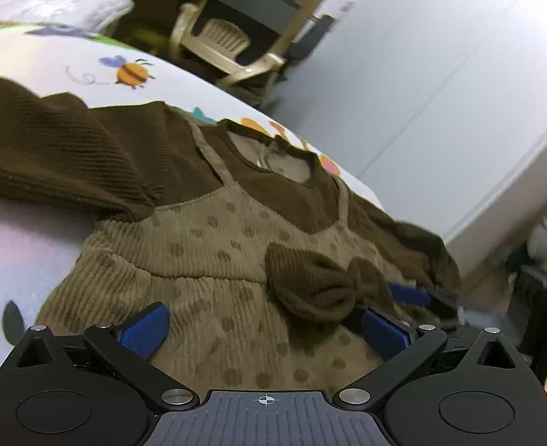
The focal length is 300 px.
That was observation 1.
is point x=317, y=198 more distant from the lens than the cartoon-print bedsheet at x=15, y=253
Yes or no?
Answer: Yes
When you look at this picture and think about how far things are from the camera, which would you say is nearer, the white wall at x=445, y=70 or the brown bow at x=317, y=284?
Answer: The brown bow
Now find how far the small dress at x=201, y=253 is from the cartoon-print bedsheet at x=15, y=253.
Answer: 114 mm
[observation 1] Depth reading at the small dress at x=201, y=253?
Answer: 180 mm
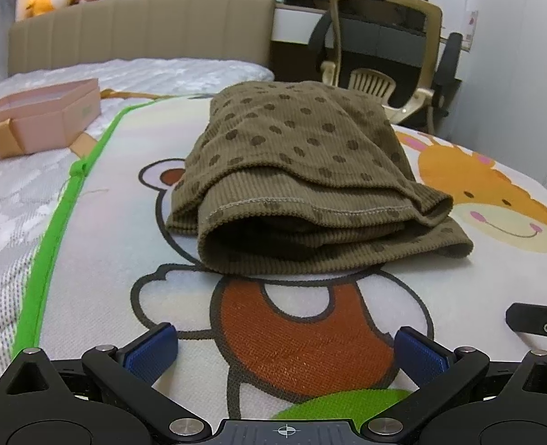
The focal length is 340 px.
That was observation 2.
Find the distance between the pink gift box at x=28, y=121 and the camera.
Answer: 321 mm
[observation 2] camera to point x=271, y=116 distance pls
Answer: 237 mm
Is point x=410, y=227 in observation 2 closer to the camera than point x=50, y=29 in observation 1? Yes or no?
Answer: Yes
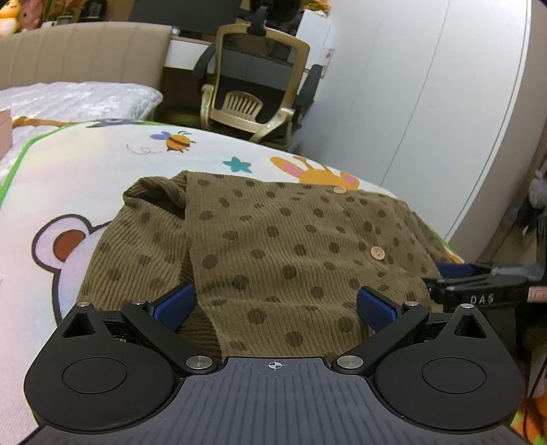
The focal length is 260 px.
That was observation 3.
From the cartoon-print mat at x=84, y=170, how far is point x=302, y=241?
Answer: 247 mm
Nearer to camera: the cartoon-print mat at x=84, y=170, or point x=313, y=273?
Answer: Point x=313, y=273
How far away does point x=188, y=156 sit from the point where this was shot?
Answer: 330 mm
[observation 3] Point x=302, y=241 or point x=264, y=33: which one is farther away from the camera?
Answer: Point x=264, y=33
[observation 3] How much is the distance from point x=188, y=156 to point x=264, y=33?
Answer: 877 mm
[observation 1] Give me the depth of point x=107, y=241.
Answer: 146 mm
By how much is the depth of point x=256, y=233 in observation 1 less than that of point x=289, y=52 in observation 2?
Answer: 1217 mm
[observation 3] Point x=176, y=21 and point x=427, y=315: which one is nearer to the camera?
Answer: Point x=427, y=315
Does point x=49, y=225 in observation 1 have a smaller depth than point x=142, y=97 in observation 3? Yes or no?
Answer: Yes
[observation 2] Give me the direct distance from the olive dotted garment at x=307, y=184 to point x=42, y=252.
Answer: 162 mm
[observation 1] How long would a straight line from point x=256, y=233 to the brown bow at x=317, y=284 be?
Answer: 59 mm
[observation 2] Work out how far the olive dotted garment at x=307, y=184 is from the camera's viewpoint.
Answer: 203 mm
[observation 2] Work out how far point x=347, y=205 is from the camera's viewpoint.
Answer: 203 mm
